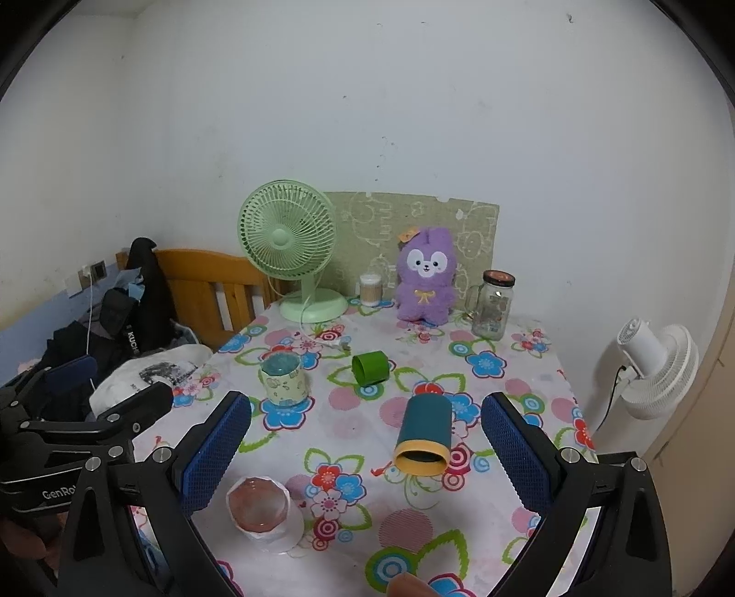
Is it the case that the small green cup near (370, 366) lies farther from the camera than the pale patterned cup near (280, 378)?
yes

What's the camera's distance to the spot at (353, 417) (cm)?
39.4

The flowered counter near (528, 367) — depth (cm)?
48.7

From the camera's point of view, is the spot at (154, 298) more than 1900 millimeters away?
no

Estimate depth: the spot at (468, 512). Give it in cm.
24.8

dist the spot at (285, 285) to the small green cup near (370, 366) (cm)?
46.1

